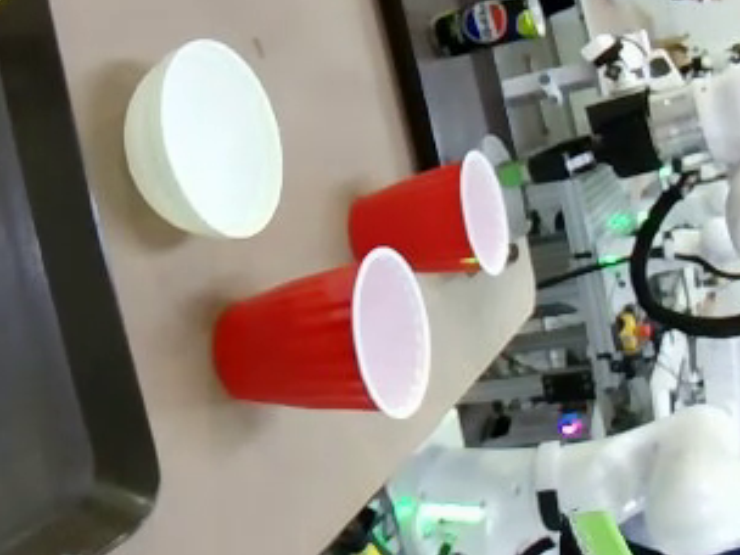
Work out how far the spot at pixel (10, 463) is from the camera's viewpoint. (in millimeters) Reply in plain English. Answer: In camera coordinates, the spot at pixel (10, 463) has a depth of 366 mm.
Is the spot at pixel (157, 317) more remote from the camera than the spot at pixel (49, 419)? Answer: yes
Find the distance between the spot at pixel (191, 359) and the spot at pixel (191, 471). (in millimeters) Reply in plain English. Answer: The vector from the spot at pixel (191, 359) to the spot at pixel (191, 471) has a length of 65 mm.
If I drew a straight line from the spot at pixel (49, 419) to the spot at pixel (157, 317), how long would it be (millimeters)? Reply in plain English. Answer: Going straight from the spot at pixel (49, 419) to the spot at pixel (157, 317) covers 100 mm.
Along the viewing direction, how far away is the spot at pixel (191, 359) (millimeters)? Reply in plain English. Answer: The z-distance from the camera to the spot at pixel (191, 359) is 501 mm.
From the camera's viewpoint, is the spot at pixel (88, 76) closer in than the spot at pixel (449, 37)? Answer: yes
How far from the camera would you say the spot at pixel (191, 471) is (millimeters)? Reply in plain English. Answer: The spot at pixel (191, 471) lies at roughly 485 mm from the camera.
